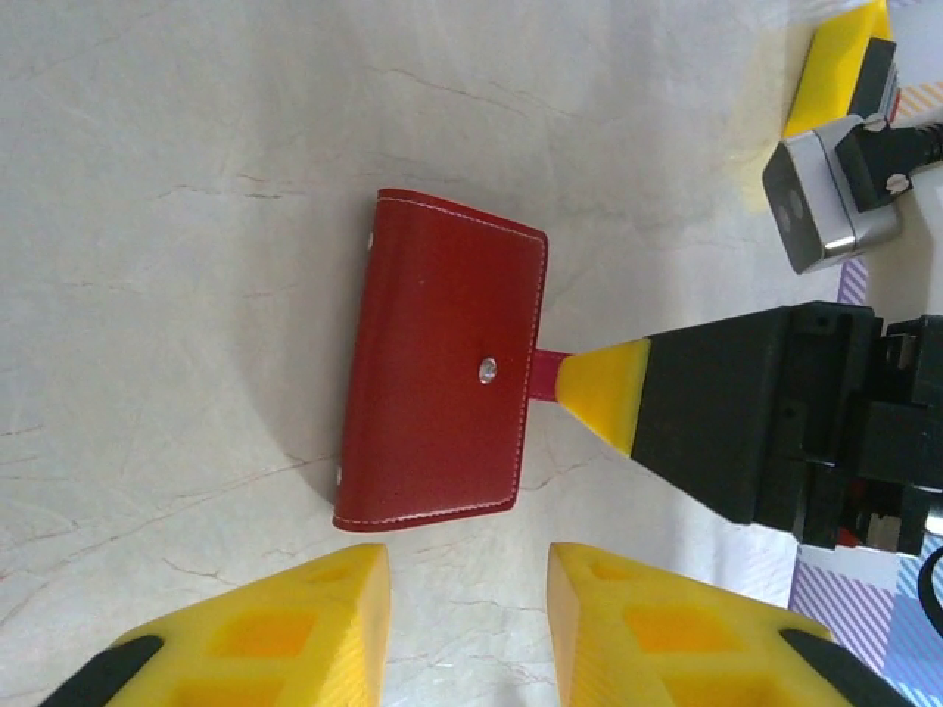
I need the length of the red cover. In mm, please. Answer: 104 mm.
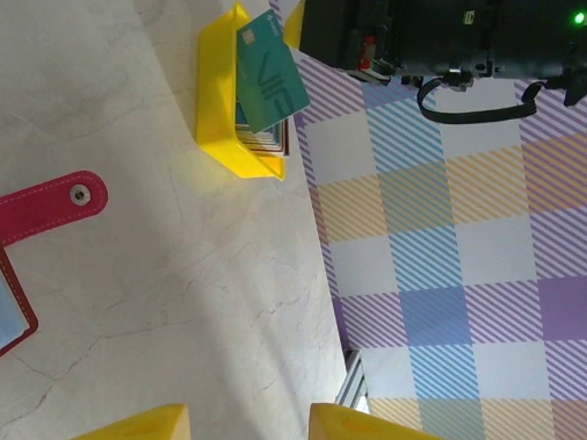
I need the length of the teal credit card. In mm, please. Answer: 80 mm.
